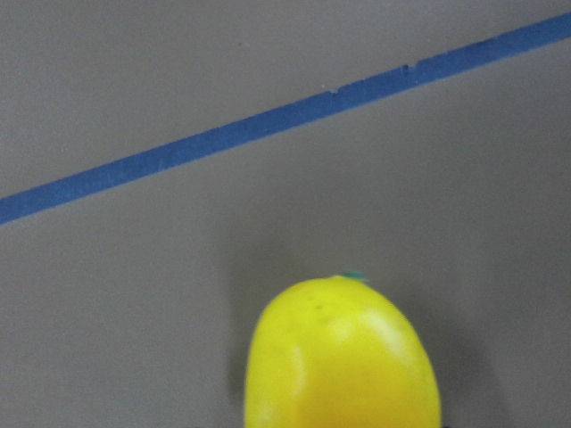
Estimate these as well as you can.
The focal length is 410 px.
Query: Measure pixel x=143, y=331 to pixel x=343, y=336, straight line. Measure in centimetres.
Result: 8.4 cm.
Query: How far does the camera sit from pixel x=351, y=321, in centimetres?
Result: 13.4 cm.
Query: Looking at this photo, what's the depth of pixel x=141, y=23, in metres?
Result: 0.168 m.
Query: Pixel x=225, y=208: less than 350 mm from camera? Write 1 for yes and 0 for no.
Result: 1
